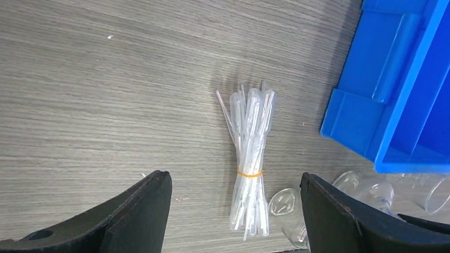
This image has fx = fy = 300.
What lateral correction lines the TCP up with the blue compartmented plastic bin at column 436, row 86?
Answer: Looks like 208 mm right.
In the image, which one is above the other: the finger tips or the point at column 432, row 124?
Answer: In the image, the point at column 432, row 124 is above the finger tips.
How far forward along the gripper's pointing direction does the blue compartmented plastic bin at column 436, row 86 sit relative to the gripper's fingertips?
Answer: Roughly 159 mm.
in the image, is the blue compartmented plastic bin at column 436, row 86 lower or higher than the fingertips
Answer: The blue compartmented plastic bin at column 436, row 86 is higher in the image.
